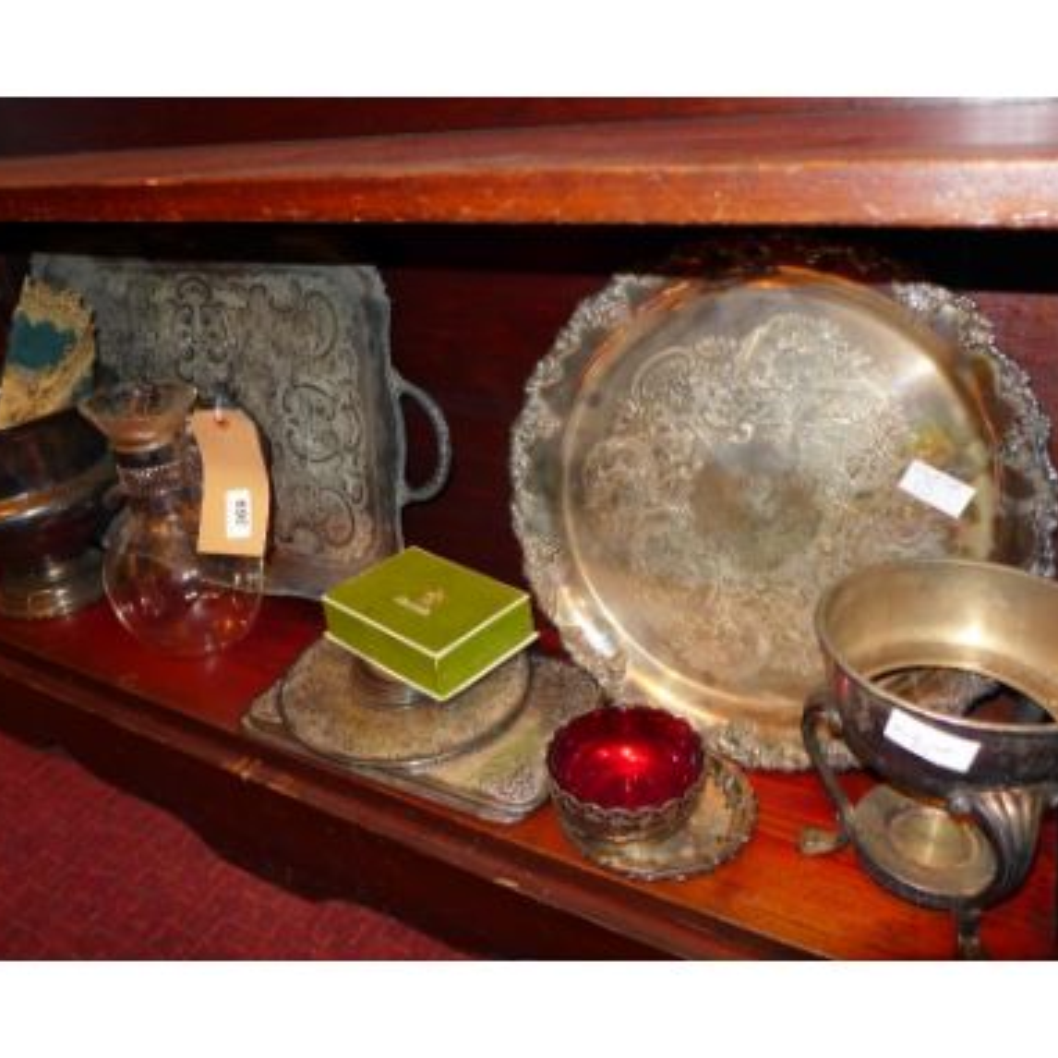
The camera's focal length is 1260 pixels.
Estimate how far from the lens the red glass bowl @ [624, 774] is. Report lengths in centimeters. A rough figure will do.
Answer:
76 cm
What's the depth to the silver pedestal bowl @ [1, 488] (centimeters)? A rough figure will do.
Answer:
95 cm
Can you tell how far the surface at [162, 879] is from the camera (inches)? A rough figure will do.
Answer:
38 in
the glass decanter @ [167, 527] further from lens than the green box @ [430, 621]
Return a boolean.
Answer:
True
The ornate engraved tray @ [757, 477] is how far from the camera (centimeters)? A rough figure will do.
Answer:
74 cm
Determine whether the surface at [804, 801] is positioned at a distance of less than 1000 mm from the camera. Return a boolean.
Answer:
True
